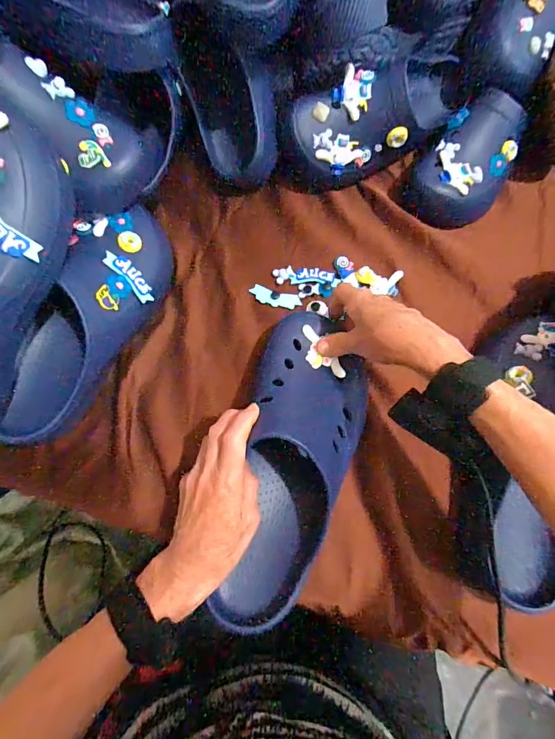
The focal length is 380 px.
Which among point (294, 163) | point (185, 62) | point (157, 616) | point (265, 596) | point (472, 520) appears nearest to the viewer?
point (157, 616)

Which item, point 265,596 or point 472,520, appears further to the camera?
point 472,520

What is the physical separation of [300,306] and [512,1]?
42.8 cm

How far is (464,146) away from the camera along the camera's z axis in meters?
0.487

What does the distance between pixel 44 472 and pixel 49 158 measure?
0.307 metres

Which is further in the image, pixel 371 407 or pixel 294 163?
pixel 294 163

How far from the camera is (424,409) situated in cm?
42.4

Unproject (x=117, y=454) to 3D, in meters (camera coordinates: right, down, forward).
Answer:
(-0.171, 0.091, 0.404)

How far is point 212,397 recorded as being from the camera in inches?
17.06

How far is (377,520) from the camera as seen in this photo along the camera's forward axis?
0.395m

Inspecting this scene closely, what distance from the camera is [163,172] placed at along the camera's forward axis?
1.534 ft

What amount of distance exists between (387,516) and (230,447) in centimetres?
19.8

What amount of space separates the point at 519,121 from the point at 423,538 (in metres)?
0.509

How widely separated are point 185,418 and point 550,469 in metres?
0.330

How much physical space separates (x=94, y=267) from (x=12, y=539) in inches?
25.56

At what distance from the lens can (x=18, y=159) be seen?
0.997 ft

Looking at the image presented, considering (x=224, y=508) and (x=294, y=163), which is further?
(x=294, y=163)

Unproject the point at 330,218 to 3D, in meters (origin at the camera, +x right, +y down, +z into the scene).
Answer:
(0.069, -0.199, 0.500)

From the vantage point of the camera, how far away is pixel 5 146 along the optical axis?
0.976 feet

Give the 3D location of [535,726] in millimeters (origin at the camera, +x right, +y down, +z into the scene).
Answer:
(568, 786, 833)

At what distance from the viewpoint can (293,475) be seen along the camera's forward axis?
1.252 ft

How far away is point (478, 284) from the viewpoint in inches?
19.15

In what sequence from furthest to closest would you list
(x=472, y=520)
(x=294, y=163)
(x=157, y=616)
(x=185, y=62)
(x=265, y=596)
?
1. (x=294, y=163)
2. (x=185, y=62)
3. (x=472, y=520)
4. (x=265, y=596)
5. (x=157, y=616)
